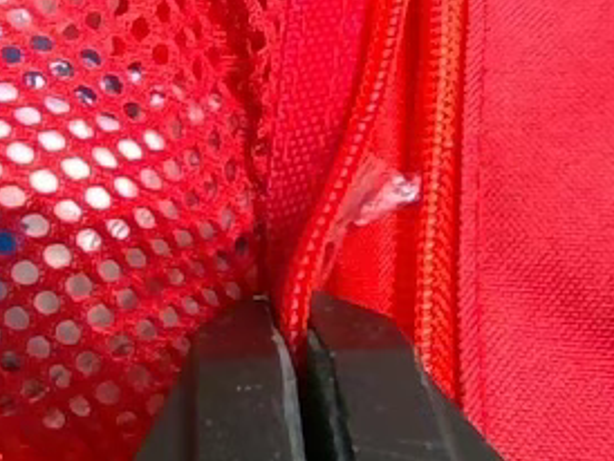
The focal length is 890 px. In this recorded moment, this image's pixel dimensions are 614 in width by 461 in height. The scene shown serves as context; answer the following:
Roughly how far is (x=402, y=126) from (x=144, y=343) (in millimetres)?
39

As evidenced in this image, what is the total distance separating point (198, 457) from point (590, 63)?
73 millimetres

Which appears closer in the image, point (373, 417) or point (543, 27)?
point (373, 417)

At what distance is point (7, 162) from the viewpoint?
0.297 feet

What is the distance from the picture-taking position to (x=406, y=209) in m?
0.101

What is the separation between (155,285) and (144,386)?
1.0 centimetres

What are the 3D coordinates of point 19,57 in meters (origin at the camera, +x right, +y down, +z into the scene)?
(-0.032, -0.019, 0.096)

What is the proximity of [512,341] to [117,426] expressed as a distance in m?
0.043

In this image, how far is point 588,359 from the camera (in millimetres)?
99

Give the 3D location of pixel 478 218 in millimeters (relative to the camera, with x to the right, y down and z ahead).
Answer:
(19, -1, 103)

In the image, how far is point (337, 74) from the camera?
0.319 ft

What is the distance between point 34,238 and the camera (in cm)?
8.9

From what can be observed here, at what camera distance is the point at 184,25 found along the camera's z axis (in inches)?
3.92

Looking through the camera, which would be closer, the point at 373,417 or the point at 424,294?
the point at 373,417

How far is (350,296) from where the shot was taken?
0.098 m

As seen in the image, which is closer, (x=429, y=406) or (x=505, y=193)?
(x=429, y=406)

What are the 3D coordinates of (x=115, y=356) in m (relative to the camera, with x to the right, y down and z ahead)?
(-0.020, 0.013, 0.089)

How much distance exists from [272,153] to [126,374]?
2.8cm

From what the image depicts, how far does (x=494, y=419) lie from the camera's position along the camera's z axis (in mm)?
96

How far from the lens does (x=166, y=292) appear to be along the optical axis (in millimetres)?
92
